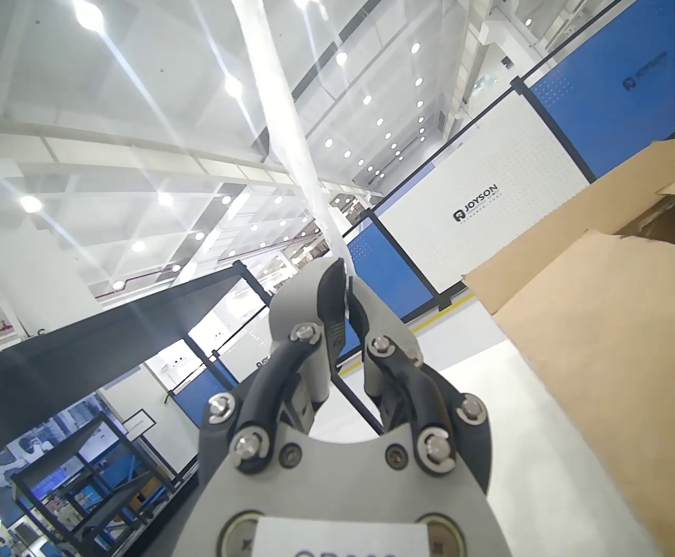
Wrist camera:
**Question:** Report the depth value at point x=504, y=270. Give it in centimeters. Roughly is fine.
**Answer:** 31 cm

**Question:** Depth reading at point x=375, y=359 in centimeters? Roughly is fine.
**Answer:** 8 cm

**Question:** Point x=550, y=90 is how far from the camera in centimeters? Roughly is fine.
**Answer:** 170 cm

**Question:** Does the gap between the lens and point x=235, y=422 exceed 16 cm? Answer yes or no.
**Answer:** No

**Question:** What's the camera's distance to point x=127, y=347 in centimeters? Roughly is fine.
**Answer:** 49 cm

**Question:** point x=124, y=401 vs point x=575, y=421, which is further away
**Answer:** Point x=124, y=401

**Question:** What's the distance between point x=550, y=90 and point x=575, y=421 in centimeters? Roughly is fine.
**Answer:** 256 cm

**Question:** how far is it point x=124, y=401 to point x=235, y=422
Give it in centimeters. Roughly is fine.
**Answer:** 457 cm

